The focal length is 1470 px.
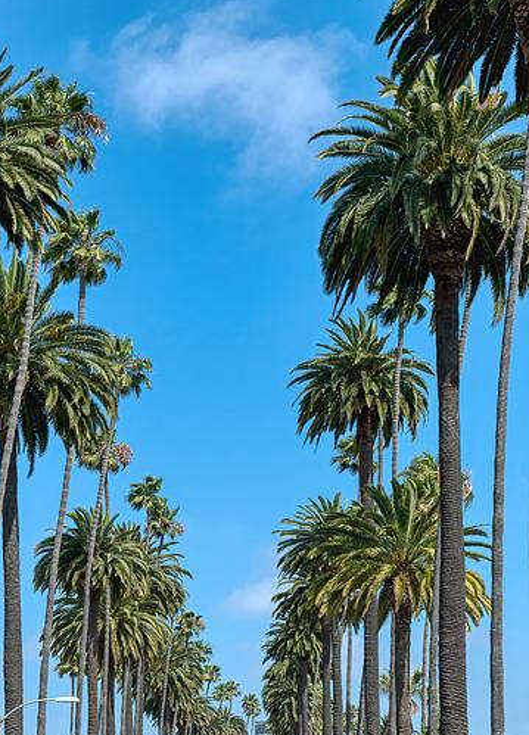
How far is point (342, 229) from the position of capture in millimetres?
43607

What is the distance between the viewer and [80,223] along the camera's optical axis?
57311mm

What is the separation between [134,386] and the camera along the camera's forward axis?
78.0m

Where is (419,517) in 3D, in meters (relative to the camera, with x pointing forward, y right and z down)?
(55.17, 5.75, 5.59)

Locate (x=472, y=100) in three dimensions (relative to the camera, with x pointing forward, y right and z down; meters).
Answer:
(42.33, 5.94, -7.64)

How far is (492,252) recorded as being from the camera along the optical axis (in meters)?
43.2

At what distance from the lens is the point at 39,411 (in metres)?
50.2

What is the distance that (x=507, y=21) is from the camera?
31699mm

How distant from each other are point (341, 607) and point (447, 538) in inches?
903

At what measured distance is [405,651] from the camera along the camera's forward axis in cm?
5698

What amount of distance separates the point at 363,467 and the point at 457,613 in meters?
23.6

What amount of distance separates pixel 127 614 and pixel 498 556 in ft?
151

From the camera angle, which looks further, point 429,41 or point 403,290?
point 403,290

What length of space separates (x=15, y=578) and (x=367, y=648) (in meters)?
18.8

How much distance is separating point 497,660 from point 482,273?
1328 centimetres

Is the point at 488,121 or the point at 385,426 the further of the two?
the point at 385,426

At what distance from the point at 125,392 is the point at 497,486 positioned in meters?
42.1

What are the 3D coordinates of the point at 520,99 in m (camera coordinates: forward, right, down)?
(34.53, 5.97, -6.26)

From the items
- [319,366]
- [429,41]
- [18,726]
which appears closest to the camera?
[429,41]

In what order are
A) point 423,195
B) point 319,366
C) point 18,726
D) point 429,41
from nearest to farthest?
point 429,41
point 423,195
point 18,726
point 319,366

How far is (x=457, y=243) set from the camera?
141ft

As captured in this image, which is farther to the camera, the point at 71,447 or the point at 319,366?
the point at 319,366

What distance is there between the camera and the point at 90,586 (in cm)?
6838
